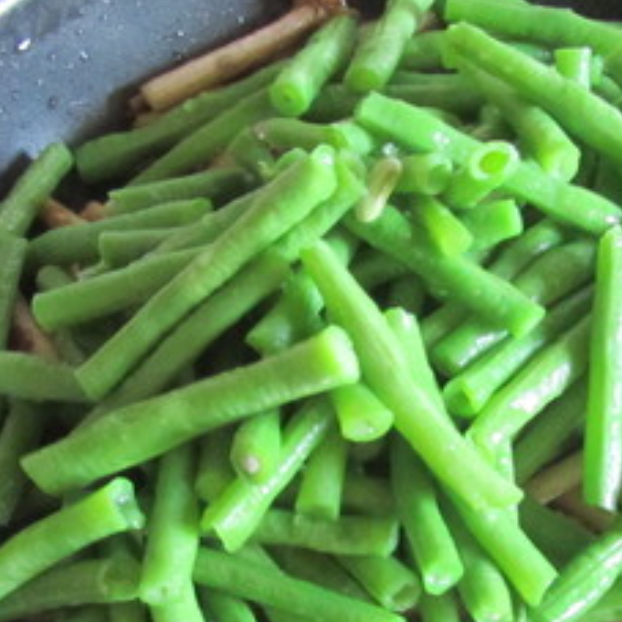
more distant: the surface at (384, 406) or the surface at (198, 138) ... the surface at (198, 138)
the green bean @ (190, 412) depth ... 40.6 cm
more distant: the surface at (179, 78) or the pile of green beans ... the surface at (179, 78)
depth at the surface at (486, 330) ... 42.2 cm
